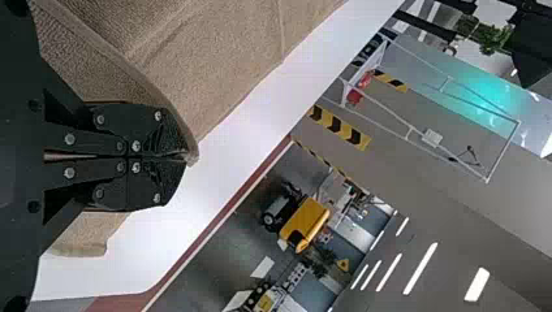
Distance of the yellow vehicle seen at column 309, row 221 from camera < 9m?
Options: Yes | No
Yes
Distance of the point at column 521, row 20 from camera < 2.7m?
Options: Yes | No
Yes
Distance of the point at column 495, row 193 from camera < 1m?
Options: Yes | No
No
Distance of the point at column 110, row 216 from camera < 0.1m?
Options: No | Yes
No
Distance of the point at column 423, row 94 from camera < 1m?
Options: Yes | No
No
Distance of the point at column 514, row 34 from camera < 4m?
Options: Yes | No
Yes
